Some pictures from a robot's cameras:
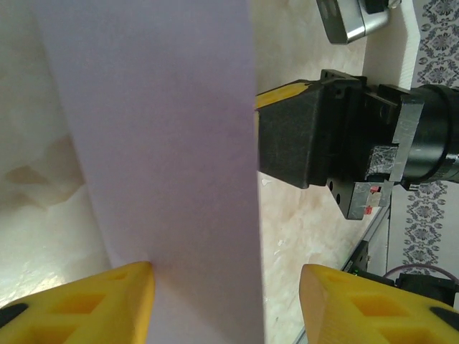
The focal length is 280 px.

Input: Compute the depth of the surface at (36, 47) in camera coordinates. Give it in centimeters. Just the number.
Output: 11.0
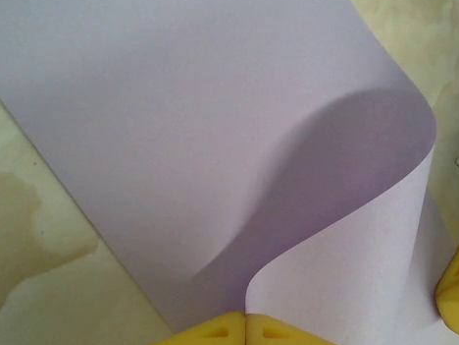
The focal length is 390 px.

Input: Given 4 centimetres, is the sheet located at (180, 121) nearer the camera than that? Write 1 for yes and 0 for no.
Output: 0
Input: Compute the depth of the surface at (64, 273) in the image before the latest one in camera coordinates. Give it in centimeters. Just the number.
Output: 12.7
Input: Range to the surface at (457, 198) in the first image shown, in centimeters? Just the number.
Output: 58.8
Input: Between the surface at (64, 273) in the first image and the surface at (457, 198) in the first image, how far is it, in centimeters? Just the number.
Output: 72.8
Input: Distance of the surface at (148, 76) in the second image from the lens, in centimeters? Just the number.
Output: 9.4
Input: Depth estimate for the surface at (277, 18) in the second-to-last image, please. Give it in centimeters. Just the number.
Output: 23.1
